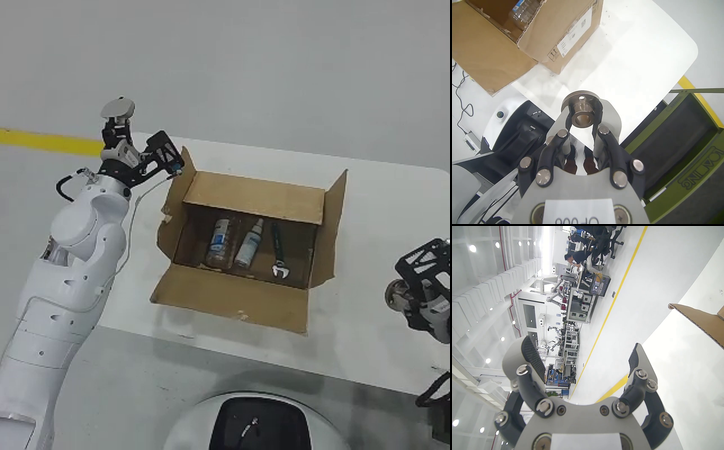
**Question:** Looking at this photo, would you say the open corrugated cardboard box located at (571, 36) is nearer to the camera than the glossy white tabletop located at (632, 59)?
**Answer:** yes

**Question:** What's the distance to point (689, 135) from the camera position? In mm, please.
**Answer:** roughly 592mm

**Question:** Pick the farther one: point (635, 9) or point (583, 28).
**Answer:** point (635, 9)

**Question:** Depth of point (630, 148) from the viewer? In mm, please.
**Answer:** roughly 589mm

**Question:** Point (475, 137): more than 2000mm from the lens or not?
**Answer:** no

